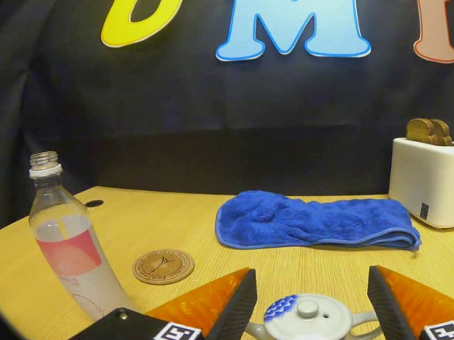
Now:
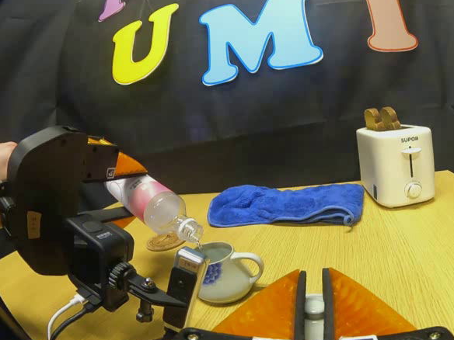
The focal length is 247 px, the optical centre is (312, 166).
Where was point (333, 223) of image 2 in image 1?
[394, 247]
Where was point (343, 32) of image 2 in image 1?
[390, 30]
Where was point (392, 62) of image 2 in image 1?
[431, 72]
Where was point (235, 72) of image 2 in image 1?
[260, 50]
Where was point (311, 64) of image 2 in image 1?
[354, 58]
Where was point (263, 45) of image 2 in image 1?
[302, 25]
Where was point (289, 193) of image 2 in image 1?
[321, 206]
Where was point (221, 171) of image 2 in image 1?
[215, 168]
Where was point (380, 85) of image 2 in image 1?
[415, 95]
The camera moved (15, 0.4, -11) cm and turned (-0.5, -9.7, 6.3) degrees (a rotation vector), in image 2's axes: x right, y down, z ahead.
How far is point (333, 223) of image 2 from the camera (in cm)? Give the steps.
Match in image 1: (394, 247)
Lens distortion: too large to triangulate
Depth by eye ≈ 43.0 cm
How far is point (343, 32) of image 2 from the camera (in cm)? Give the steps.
Match in image 1: (390, 30)
Lens distortion: too large to triangulate
Depth by eye ≈ 57.6 cm
